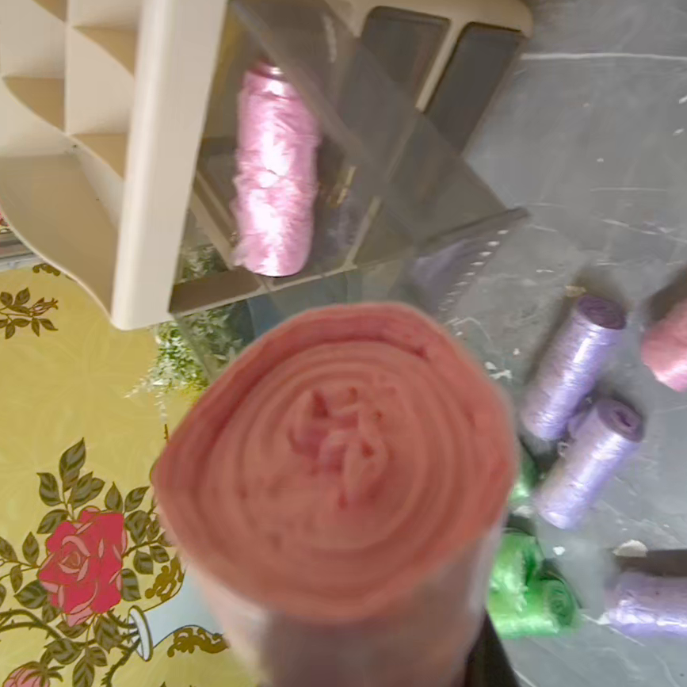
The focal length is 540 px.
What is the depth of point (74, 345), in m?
0.799
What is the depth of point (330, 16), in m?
0.240
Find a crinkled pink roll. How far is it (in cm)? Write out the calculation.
Pixel: (275, 121)
Edges: (236, 167), (316, 171)
Span in pixels = √((316 − 236)² + (171 − 167)²) = 80 px
Actual span ≈ 4.0 cm
Distance from the camera = focal length × actual span ÷ span in pixels = 540 × 4.0 ÷ 80 = 27.0 cm
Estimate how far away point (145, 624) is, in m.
0.731
